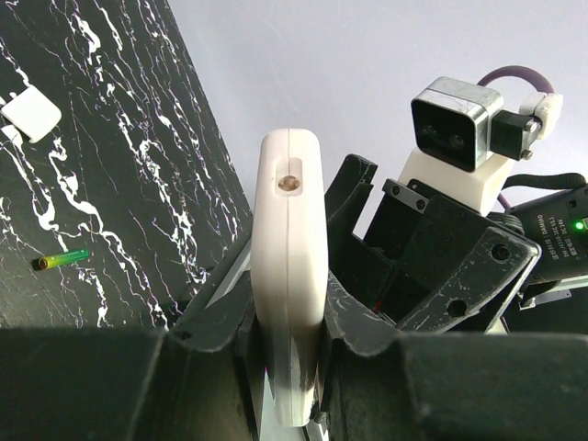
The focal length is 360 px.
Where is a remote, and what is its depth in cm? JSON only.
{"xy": [290, 230], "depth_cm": 7.7}
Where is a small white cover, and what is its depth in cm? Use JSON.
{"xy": [31, 111], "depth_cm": 31.9}
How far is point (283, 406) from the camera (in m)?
0.114
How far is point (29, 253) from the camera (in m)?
0.292
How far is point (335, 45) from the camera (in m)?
0.674
